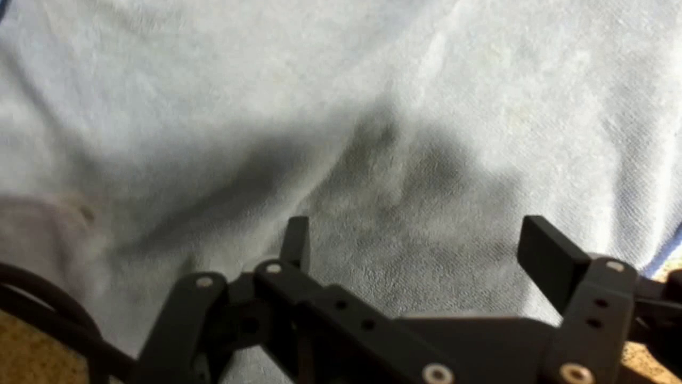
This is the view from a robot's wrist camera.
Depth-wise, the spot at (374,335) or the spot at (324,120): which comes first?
spot at (374,335)
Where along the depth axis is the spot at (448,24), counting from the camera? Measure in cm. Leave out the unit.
19.6
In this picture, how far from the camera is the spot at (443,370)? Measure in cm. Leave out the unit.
7.0
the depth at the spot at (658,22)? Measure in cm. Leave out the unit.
19.1
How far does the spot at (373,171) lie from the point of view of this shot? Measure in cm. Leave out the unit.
21.7
